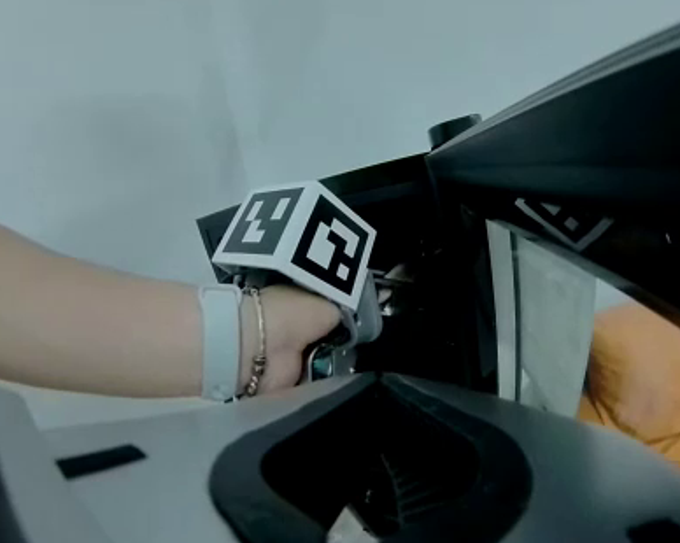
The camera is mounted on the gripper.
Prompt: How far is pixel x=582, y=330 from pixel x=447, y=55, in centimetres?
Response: About 55.8 centimetres.

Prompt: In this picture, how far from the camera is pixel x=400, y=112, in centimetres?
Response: About 48.5 centimetres.

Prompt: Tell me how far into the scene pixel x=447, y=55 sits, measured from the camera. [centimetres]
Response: About 39.1 centimetres.

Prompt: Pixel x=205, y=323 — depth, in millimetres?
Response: About 145 millimetres.

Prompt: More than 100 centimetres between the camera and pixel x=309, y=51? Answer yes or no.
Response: No.

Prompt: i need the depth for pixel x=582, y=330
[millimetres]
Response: About 78 millimetres.

